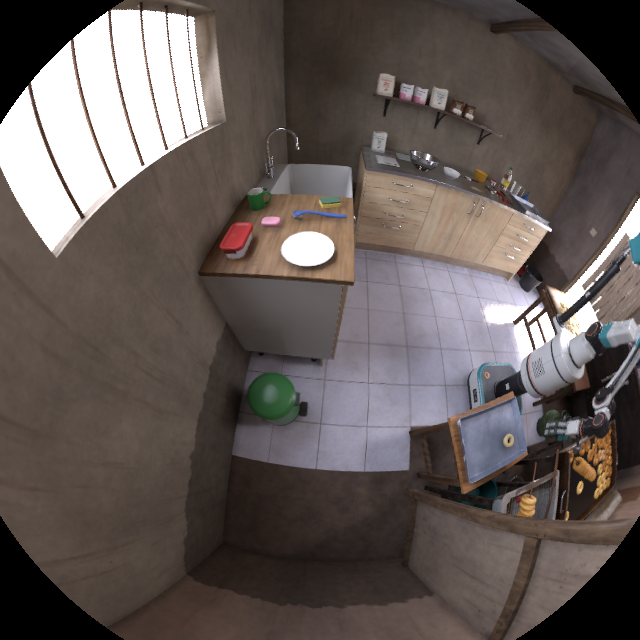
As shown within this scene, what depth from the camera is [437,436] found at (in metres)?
1.258

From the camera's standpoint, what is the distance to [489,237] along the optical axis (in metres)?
1.640

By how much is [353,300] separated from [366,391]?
745mm

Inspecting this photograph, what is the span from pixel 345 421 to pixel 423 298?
4.083 feet

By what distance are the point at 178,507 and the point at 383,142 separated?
2685 millimetres

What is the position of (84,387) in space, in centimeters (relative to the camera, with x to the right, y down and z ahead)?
(-52.6, 15.1, 28.9)

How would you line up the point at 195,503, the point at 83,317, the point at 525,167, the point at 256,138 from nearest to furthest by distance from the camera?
the point at 83,317 < the point at 195,503 < the point at 256,138 < the point at 525,167

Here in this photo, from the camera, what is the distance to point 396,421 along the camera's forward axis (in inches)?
52.30

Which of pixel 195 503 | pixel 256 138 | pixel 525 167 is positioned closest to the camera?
pixel 195 503

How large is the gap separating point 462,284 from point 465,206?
82.2 cm

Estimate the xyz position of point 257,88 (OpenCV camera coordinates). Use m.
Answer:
(-0.369, -1.369, 0.792)

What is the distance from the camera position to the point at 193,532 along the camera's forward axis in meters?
0.599

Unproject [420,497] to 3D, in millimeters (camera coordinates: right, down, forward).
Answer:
(548, 969, 879)

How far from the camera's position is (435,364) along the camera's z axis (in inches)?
60.54

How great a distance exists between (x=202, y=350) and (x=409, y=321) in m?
1.502

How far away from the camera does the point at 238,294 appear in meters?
0.890

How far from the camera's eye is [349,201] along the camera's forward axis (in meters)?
1.048

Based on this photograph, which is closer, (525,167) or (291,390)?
(291,390)

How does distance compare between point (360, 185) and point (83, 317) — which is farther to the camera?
point (360, 185)

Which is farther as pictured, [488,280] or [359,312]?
[488,280]

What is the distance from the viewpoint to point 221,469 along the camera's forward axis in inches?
40.05

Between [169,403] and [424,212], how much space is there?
81.86 inches

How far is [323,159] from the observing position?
180.6 centimetres
